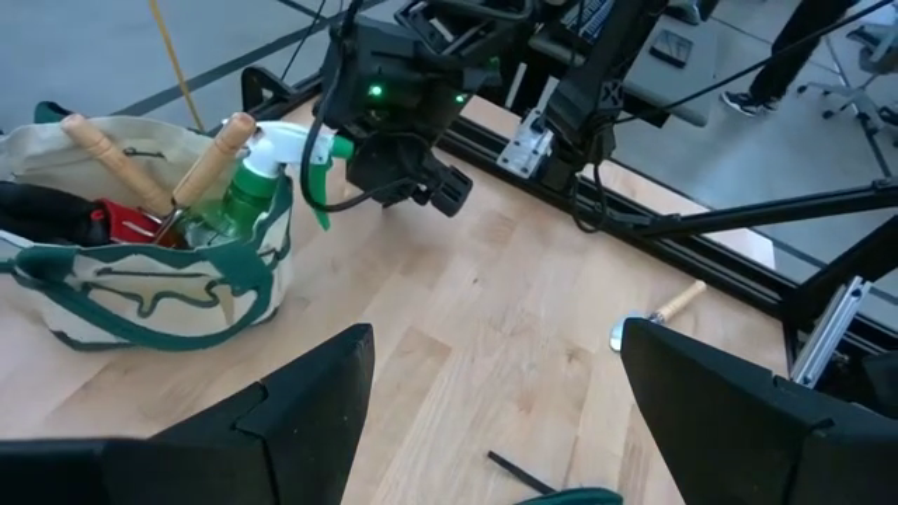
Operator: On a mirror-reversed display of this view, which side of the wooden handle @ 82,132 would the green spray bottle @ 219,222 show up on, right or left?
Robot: left
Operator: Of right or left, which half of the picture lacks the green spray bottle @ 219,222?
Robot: right
